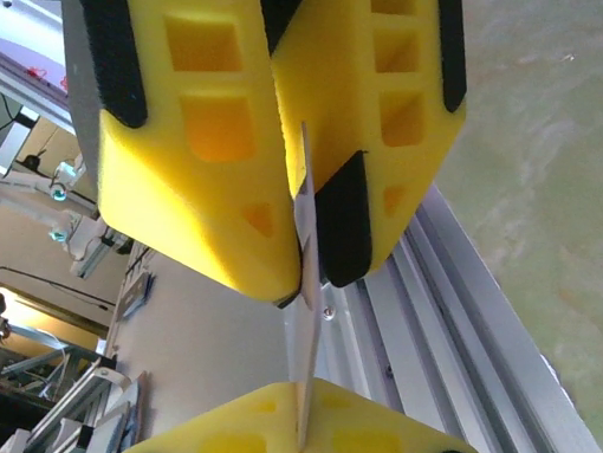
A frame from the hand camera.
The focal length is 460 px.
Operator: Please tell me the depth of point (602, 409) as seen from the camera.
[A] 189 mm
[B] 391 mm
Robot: [A]
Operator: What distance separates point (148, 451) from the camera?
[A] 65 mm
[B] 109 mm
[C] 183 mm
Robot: [A]
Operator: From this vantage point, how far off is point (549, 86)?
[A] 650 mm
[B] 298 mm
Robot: [B]
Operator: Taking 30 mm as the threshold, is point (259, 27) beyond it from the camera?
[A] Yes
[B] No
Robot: [A]
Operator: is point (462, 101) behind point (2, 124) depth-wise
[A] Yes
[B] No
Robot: [B]
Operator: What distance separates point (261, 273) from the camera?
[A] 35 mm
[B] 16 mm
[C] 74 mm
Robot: [C]
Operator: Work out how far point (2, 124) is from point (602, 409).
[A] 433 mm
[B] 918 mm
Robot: [B]
